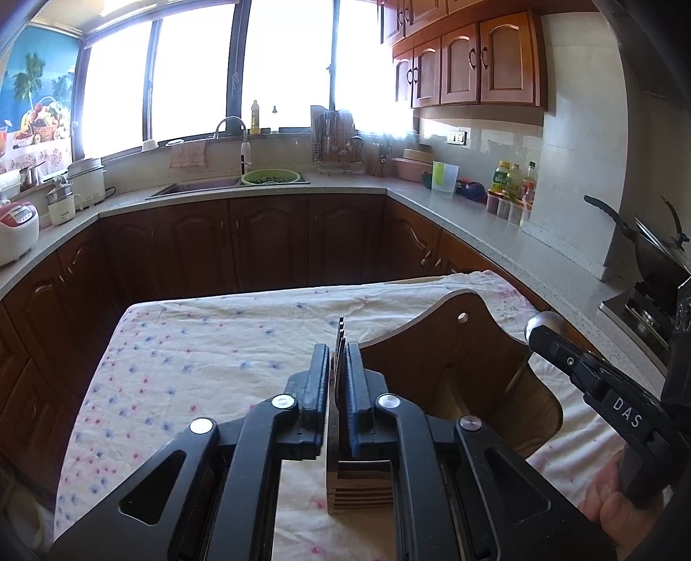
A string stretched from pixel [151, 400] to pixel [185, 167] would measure 1.567 m.
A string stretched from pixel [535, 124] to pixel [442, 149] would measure 0.803 m.
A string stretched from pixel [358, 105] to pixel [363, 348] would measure 1.923 m.
